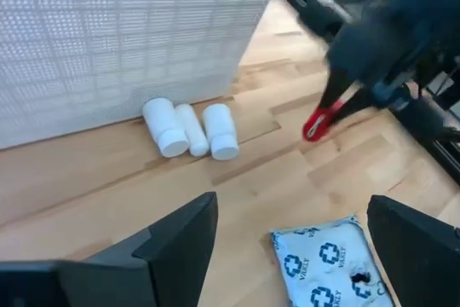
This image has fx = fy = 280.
- how far from the white roll at x=183, y=109 are the gripper tips right now
- approx 31.3 centimetres
- If we only count the gripper's forward direction, how far is the white bottle at x=166, y=128 from the fingertips?
- 24.1 centimetres more.
- Does reaching the white bottle at x=166, y=128 mean moving the hand left or right?
- The answer is left.
